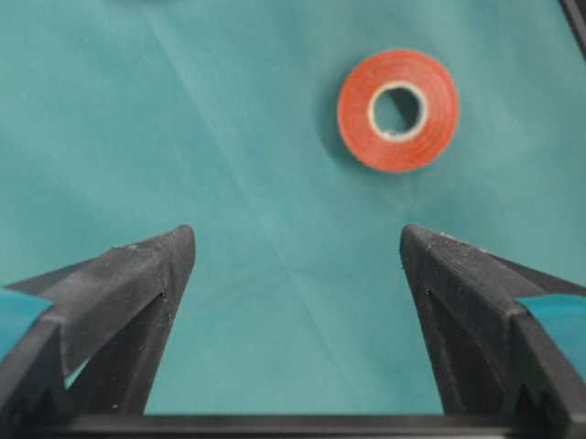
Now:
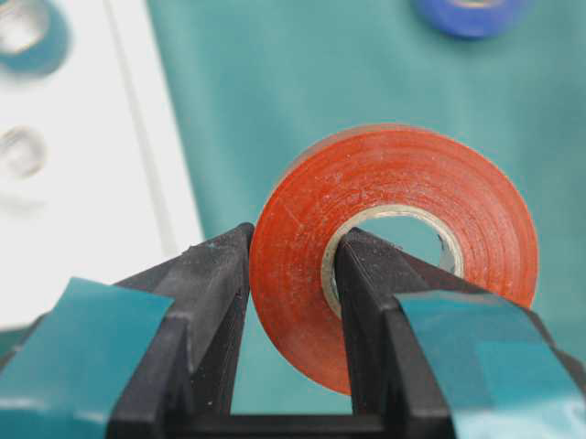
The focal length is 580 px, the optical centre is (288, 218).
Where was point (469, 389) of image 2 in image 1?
on the gripper
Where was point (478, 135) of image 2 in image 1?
[213, 77]
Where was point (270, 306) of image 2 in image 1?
moved
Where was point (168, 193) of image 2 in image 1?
out of view
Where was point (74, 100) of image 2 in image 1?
out of view
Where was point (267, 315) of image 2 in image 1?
moved
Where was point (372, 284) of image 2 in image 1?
on the gripper
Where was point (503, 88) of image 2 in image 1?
[218, 17]
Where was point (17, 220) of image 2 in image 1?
out of view
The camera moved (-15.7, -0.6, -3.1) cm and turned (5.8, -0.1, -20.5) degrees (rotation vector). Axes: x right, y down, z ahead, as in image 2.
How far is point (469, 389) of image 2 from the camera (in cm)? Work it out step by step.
In image 1: it moves with the camera, so can't triangulate
Estimated depth ≈ 7.3 cm
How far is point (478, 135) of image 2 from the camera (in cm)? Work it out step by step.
In image 1: (213, 77)
Lens distortion: small
Corrected for the turn = (213, 77) rotated by (-5.8, 0.1, 20.5) degrees = (258, 120)
Disparity in x = 258 - 478 = -220 px
Pixels from centre = 258 - 288 = -30 px
Depth = (focal length * move right - pixels from centre * move ahead) / disparity = (580 * (-15.7) - (-30) * (-3.1)) / (-220) = (-9106 - 93) / (-220) = -9199 / (-220) = 41.8 cm
